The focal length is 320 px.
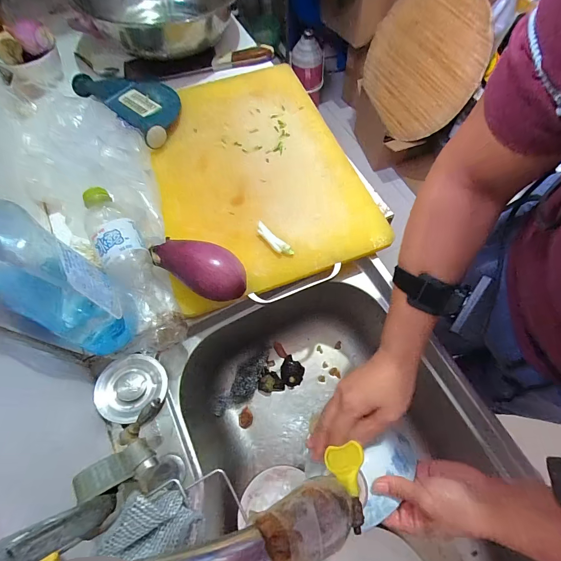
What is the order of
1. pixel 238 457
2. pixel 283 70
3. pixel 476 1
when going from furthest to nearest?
pixel 476 1 > pixel 283 70 > pixel 238 457

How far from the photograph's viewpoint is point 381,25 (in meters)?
1.278

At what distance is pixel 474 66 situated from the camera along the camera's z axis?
1225mm

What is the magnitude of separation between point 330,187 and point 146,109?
0.368 meters

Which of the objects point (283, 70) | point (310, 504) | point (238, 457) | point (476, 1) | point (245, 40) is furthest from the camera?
point (476, 1)

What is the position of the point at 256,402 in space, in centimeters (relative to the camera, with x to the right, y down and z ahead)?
(-4.4, 21.9, 56.6)

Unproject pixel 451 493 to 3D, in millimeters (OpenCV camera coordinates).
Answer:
(168, 209, 309)

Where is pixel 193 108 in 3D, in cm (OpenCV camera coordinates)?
(-15.8, -31.4, 57.6)

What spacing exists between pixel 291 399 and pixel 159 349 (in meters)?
0.258

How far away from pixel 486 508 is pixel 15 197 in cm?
70.8

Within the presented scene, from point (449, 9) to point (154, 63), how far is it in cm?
117.1

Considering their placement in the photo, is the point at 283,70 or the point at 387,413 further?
the point at 283,70

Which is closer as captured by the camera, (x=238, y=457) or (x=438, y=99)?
(x=238, y=457)

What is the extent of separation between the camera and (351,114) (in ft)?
5.634

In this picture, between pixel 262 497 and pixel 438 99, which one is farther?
pixel 438 99

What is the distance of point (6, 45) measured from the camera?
55.1 centimetres

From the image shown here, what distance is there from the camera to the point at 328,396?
22.34 inches

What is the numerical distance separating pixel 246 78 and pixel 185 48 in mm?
132

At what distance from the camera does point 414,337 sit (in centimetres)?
33.1

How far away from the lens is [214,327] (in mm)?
459

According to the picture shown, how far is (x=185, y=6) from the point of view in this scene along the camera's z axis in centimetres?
73.3

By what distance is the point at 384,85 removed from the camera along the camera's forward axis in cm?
132.3

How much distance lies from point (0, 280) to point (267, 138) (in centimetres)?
42.3
